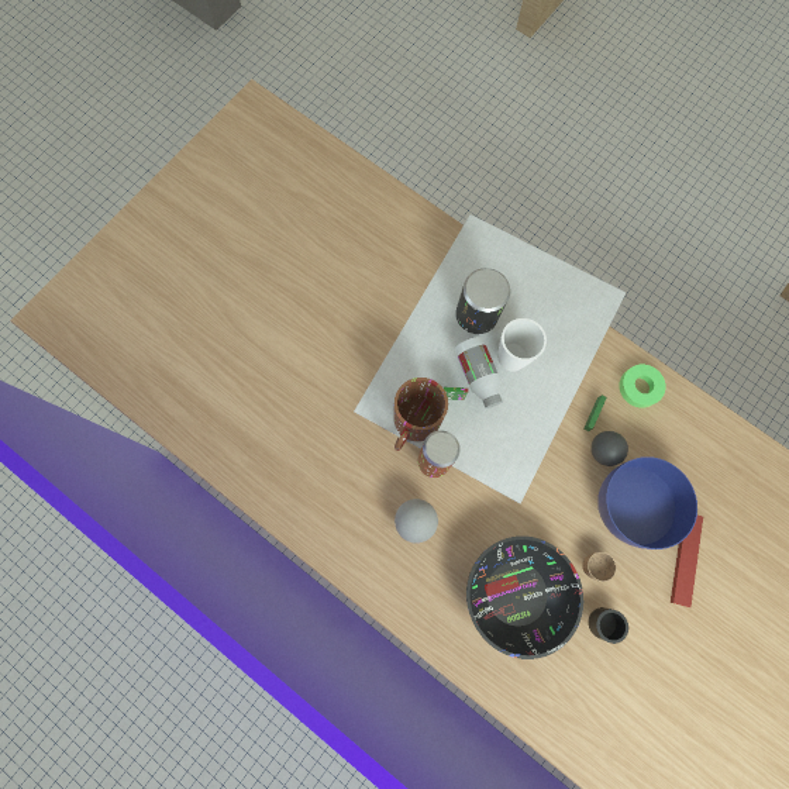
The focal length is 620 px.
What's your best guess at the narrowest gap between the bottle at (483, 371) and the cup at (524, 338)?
roughly 1.4 cm
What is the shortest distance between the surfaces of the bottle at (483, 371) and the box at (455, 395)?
roughly 1.0 cm
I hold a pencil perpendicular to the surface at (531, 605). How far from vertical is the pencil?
roughly 0 degrees
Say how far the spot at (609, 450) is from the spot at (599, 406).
roughly 8.3 cm
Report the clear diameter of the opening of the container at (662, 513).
roughly 13.5 cm
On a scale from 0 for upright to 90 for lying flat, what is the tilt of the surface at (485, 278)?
roughly 89 degrees
